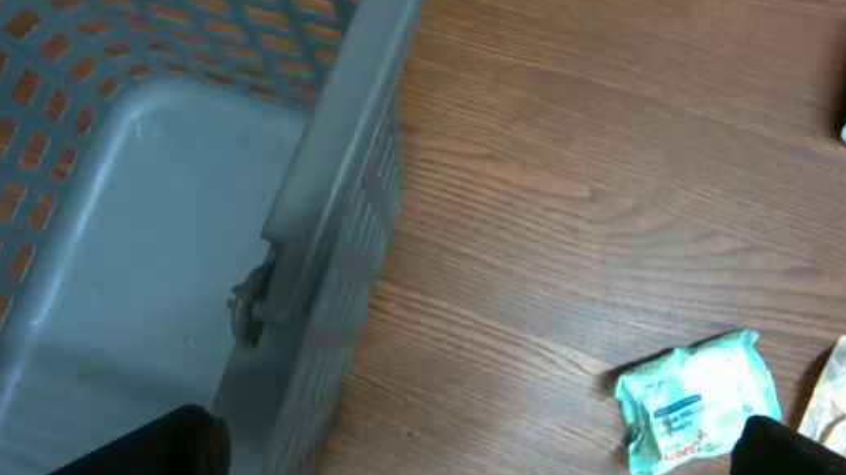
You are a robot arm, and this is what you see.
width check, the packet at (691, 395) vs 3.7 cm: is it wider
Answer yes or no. yes
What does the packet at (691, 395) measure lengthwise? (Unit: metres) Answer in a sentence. At its longest, the packet at (691, 395) measures roughly 0.106 m.
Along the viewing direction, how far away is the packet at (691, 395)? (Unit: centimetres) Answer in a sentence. The depth of the packet at (691, 395) is 36.6 cm.
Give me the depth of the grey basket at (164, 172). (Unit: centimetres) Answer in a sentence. Relative to the camera, the grey basket at (164, 172) sits at a depth of 39.6 cm.
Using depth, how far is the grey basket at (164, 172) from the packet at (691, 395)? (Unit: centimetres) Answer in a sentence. The segment joining the grey basket at (164, 172) and the packet at (691, 395) has a length of 41.2 cm.
